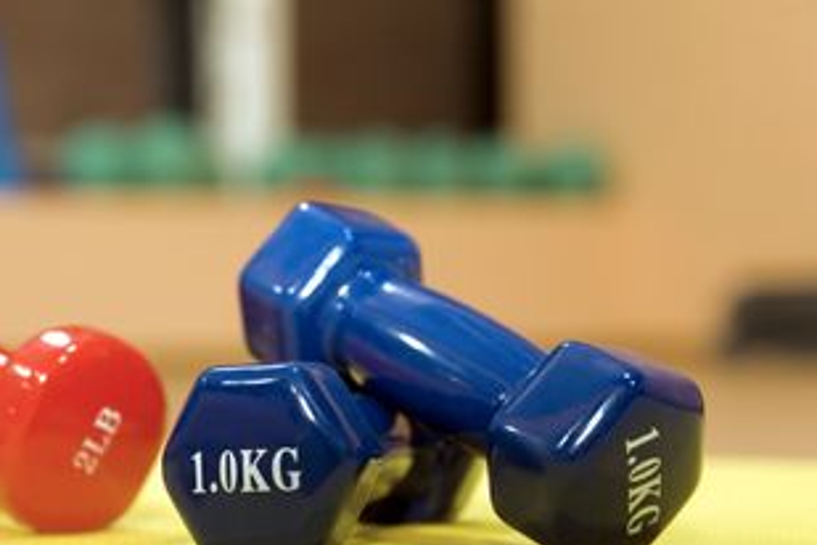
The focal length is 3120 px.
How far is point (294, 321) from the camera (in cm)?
102.0
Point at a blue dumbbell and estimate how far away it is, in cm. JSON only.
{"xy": [485, 384], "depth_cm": 97.0}
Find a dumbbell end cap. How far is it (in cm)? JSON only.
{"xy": [271, 461], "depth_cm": 93.0}
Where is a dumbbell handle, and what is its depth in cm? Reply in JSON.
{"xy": [427, 353], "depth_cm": 98.4}
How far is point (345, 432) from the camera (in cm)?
93.1
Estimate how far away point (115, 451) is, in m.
1.024
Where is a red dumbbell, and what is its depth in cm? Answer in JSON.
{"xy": [14, 400], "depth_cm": 99.8}
